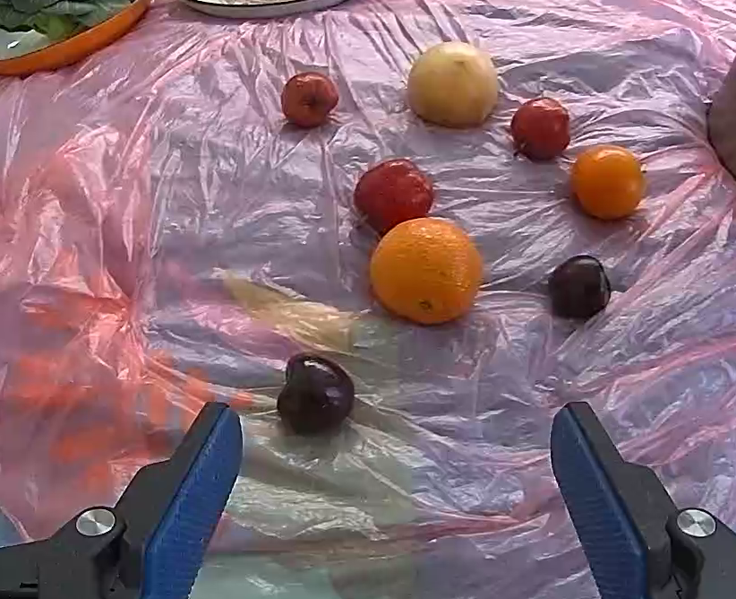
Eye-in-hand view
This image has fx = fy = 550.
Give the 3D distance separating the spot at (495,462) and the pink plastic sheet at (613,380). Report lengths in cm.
It comes to 6.0 centimetres.
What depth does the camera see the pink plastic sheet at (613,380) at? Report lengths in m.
It's about 0.203 metres away.
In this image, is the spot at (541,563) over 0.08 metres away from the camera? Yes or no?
Yes
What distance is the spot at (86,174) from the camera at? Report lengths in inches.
10.2 inches, roughly.
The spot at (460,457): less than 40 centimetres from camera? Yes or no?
Yes
